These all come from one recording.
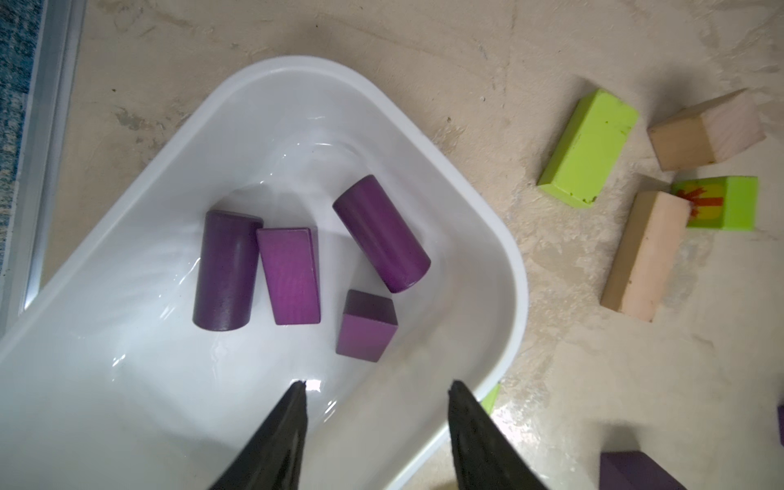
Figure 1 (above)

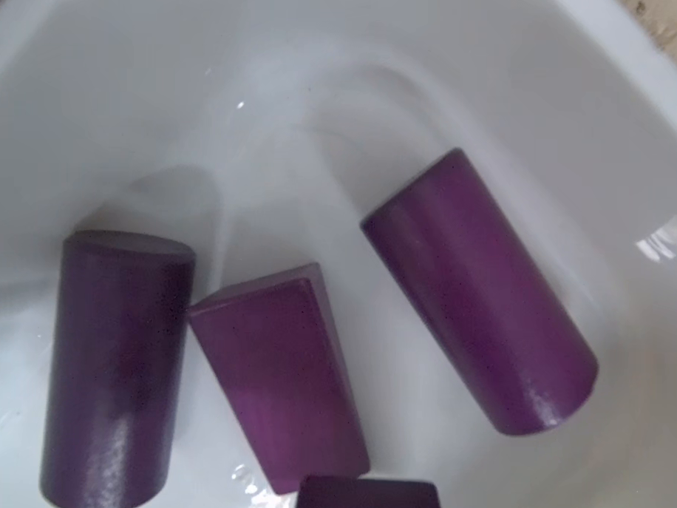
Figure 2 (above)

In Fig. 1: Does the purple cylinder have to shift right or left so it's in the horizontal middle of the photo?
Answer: right
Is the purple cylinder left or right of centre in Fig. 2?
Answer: right
